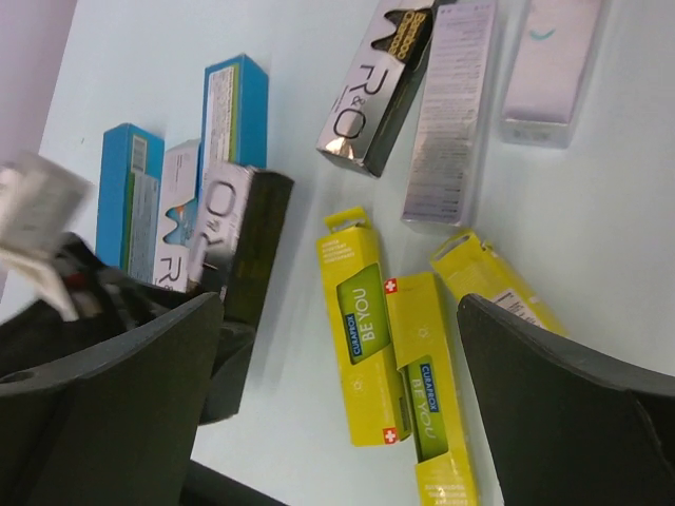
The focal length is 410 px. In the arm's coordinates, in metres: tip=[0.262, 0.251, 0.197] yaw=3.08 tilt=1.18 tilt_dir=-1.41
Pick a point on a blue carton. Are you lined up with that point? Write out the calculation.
Blue carton: at (235, 83)
Spot straight below the gripper: (444, 325)
Error right in the picture ≈ -0.174 m
Error up in the picture ≈ 0.229 m
Picture right, in the arm's axes = (cos(yaw), sin(yaw)) = (cos(3.08), sin(3.08)) = (-0.998, 0.062)
Picture up, in the arm's axes = (-sin(yaw), cos(yaw)) = (-0.062, -0.998)
Move = error right × picture right + error up × picture up = -0.174 × (-0.998, 0.062) + 0.229 × (-0.062, -0.998) = (0.159, -0.239) m
Target = tip + move = (0.262, 0.251) + (0.159, -0.239) = (0.421, 0.012) m
Distance to move = √(0.159² + (-0.239)²) = 0.287 m
Lined up (within 0.02 m)? 0.287 ≥ 0.02, so no
